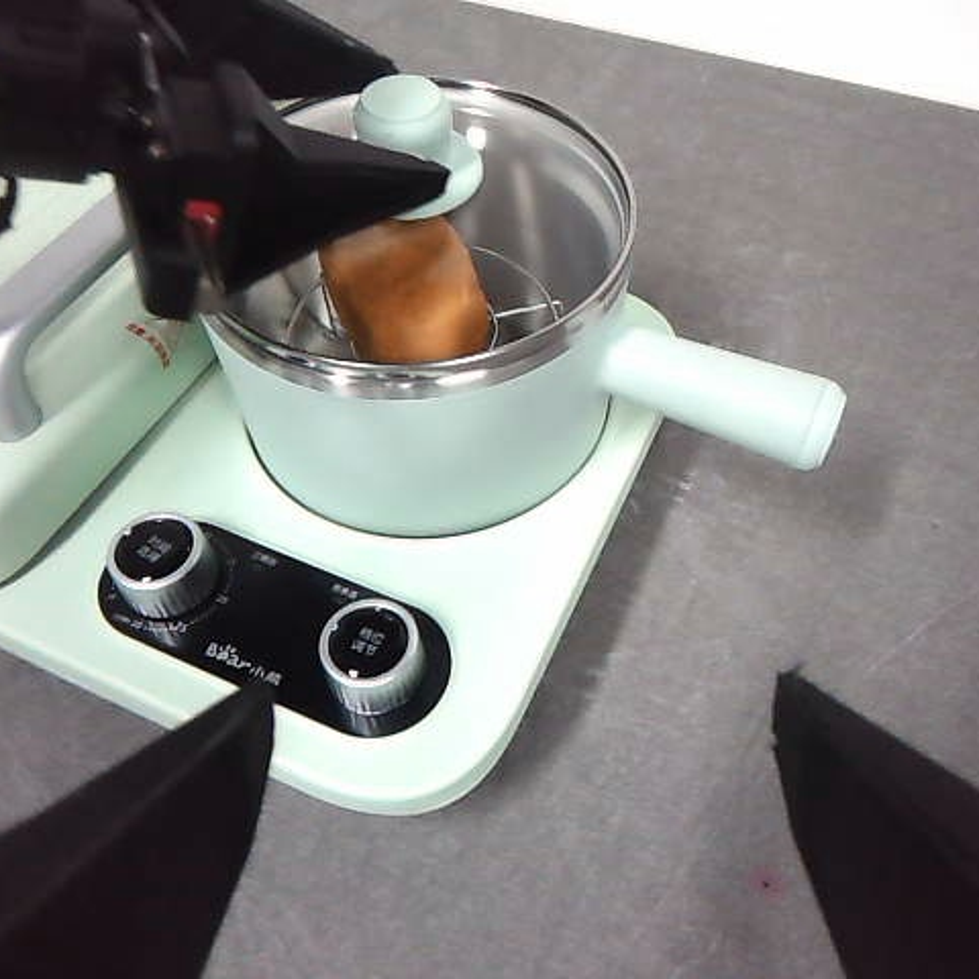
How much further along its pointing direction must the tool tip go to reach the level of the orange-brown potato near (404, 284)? 21.5 centimetres
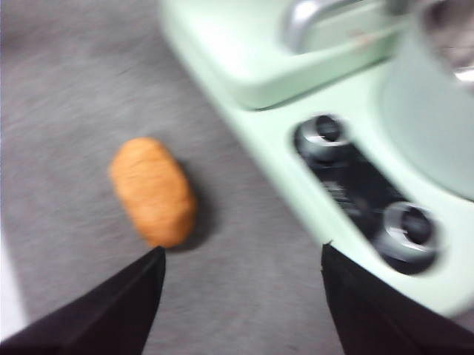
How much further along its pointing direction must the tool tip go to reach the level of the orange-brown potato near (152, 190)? 12.4 centimetres
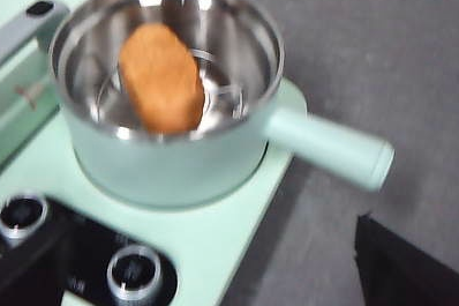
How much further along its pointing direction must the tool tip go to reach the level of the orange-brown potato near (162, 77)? 21.9 centimetres
